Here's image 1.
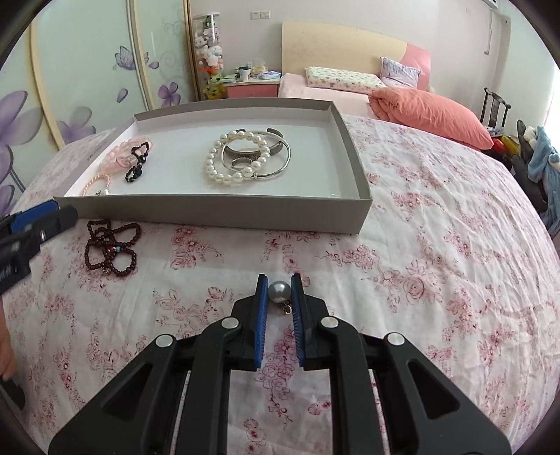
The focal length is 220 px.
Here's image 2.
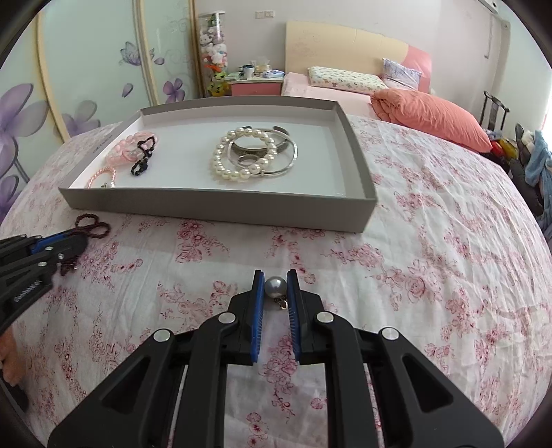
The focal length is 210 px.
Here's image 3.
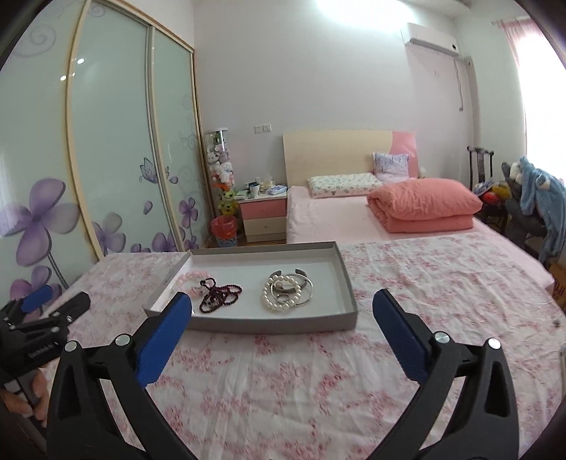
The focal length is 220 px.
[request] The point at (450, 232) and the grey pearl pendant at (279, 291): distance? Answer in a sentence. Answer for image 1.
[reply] The distance is about 164 mm.
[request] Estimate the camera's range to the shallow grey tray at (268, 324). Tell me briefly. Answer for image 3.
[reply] Depth: 263 mm.
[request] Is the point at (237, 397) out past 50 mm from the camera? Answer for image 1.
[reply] Yep
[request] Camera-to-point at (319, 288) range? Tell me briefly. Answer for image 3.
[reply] 356 mm, roughly.
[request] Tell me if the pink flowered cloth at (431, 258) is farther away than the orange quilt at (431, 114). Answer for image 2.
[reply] Nope
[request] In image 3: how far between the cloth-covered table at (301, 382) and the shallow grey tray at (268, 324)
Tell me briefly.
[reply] Close to 88 mm.
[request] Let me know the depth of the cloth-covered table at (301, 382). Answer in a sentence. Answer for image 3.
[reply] The depth is 202 mm.
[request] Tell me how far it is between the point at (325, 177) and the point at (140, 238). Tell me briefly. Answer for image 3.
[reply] Roughly 1670 mm.
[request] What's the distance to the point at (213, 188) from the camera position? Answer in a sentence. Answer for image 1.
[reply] That's 184 mm.
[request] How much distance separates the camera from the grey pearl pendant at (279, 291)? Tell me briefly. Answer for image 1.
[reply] 117 mm.
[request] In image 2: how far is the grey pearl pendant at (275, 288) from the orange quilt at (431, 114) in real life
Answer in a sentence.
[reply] That's roughly 1150 mm.
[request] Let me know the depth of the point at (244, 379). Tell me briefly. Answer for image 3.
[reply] Somewhere near 211 mm.
